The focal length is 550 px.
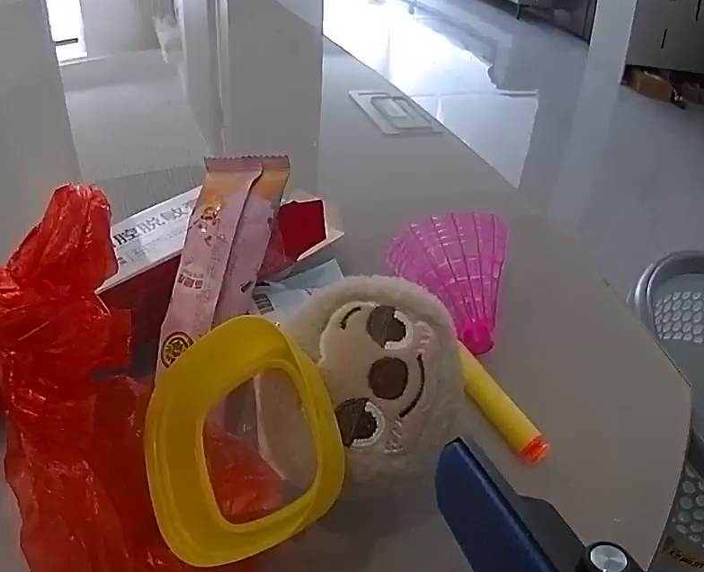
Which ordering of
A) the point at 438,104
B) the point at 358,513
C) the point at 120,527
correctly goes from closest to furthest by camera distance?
the point at 120,527 < the point at 358,513 < the point at 438,104

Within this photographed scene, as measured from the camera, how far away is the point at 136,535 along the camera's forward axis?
0.515 feet

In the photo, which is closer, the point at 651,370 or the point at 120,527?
the point at 120,527

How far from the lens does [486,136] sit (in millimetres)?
2297

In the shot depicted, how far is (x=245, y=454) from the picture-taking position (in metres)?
0.194

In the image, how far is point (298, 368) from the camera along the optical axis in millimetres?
163

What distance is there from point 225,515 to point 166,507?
0.83 inches

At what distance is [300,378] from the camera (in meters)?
0.164

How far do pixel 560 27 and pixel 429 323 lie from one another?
4776 mm

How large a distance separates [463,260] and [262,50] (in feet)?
1.539

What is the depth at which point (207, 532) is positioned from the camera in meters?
0.161

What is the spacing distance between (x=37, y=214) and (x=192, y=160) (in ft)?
0.423

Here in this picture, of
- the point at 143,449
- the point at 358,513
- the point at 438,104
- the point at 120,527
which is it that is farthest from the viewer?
the point at 438,104

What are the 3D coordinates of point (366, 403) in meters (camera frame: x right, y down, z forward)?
(0.005, 0.037, 0.174)

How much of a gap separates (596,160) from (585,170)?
16.4 centimetres

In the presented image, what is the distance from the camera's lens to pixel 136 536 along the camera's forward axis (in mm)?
157

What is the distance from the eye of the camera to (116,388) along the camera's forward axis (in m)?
0.177

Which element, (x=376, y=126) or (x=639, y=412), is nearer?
(x=639, y=412)

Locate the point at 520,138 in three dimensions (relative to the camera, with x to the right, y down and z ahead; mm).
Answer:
(773, -641, 2329)

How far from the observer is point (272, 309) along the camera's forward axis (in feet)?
0.807

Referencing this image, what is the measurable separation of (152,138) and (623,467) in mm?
421

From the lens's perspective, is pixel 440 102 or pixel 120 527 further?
pixel 440 102

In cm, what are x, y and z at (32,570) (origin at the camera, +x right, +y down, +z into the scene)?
(-11.2, 10.8, 15.9)
